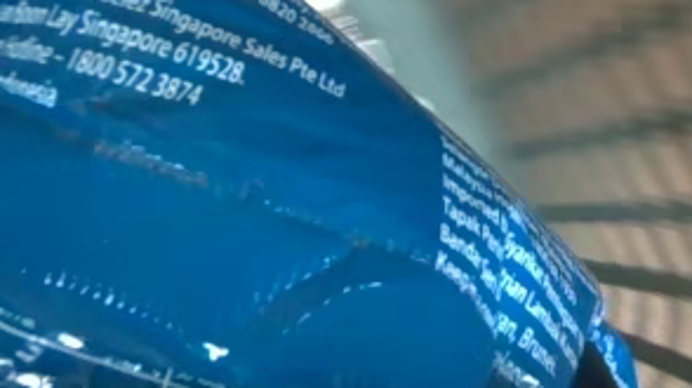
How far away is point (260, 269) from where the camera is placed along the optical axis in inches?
2.86

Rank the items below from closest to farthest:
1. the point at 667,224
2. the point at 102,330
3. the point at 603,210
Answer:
1. the point at 102,330
2. the point at 667,224
3. the point at 603,210

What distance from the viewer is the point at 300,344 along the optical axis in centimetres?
7.1

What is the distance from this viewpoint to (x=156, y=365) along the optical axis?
71mm

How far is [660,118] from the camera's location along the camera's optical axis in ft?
0.820

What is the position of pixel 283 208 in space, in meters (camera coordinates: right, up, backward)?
(-0.006, -0.001, -0.075)

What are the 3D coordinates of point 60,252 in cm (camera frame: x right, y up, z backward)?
(-2.4, -0.5, -7.1)

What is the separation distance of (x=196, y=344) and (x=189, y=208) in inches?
0.49

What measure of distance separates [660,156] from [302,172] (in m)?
0.219

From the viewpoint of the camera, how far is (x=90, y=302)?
0.229ft

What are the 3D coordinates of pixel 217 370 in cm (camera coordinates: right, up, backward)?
(-1.1, -1.5, -7.0)

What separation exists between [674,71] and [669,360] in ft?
0.405

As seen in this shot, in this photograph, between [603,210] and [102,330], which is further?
[603,210]

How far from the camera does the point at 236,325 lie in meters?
0.071

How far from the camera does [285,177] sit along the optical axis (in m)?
0.075

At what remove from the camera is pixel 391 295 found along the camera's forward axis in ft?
0.236

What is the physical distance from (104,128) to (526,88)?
276 mm

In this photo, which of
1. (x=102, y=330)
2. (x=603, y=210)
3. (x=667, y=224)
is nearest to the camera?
(x=102, y=330)

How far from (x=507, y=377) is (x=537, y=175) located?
303mm

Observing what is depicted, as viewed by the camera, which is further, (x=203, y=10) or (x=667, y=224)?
(x=667, y=224)

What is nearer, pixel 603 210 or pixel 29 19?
pixel 29 19

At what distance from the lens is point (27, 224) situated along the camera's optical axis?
0.234 ft
